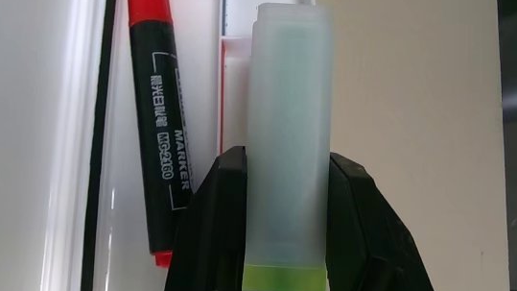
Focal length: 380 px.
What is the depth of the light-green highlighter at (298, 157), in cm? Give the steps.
Real size ≈ 2.3 cm
Opposite edges: (246, 156), (329, 158)
Size in the image = √((329 - 246)² + (158 - 156)²) = 83 px
Depth = focal length · real size / size in the image = 380 · 2.3 / 83 = 10.5 cm
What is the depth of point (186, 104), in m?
0.151
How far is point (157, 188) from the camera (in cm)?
13.4
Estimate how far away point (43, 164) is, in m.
0.126
